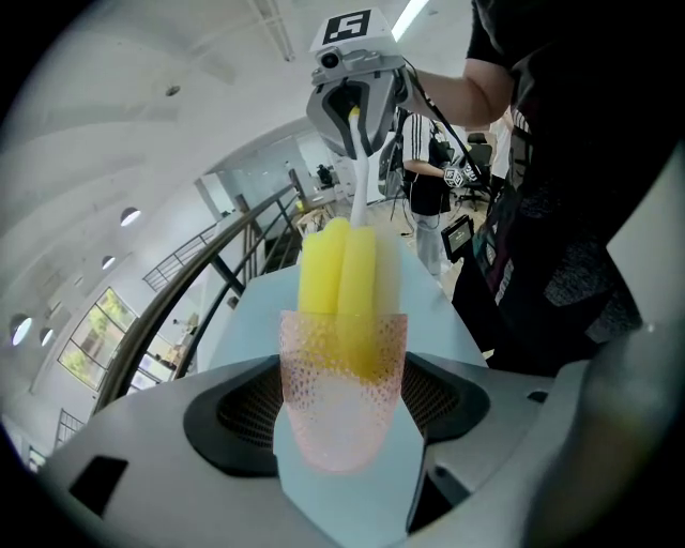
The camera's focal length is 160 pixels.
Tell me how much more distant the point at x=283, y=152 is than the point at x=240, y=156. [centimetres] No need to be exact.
The point at x=283, y=152 is farther by 50 centimeters.
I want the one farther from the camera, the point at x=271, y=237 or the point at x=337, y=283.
The point at x=271, y=237, by depth.
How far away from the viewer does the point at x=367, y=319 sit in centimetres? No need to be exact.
Its depth is about 7 centimeters.
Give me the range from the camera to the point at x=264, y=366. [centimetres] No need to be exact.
Around 6 centimeters.
